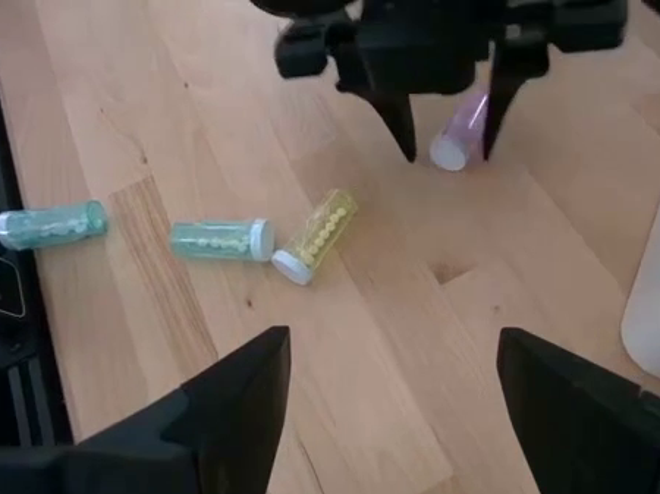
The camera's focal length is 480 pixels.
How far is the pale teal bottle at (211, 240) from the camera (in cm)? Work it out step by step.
Actual size ≈ 6.6 cm
Opposite edges: (170, 240), (273, 240)
Apparent size = 273 - 170 = 103 px
Distance = focal length × actual size / apparent size = 480 × 6.6 / 103 = 30.8 cm
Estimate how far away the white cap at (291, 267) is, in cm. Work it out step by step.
Actual size ≈ 2.6 cm
Opposite edges: (274, 253), (308, 280)
Apparent size = √((308 - 274)² + (280 - 253)²) = 43 px
Distance = focal length × actual size / apparent size = 480 × 2.6 / 43 = 29.0 cm
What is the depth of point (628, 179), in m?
0.316
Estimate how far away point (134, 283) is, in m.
0.315
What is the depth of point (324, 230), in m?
0.304
